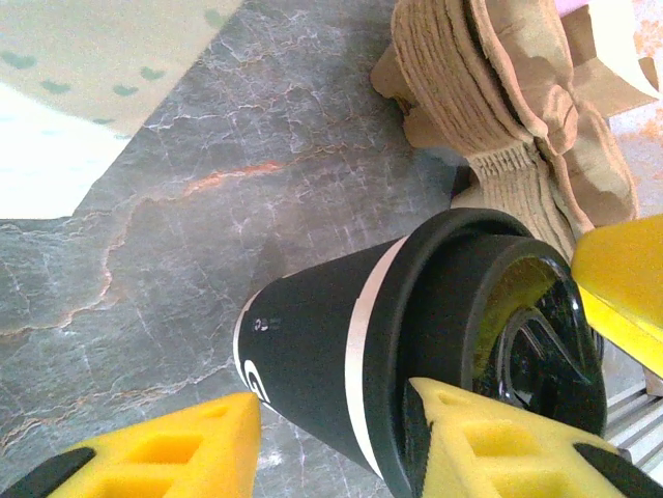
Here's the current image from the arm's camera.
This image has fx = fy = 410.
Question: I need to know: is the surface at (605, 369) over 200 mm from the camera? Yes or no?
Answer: yes

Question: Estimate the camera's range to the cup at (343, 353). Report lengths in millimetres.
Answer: 105 mm

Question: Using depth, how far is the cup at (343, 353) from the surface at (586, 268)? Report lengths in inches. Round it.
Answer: 3 in

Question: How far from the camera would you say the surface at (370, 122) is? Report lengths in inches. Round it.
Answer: 10 in

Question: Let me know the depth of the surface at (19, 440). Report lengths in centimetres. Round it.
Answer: 14 cm

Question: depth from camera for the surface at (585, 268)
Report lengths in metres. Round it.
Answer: 0.12 m

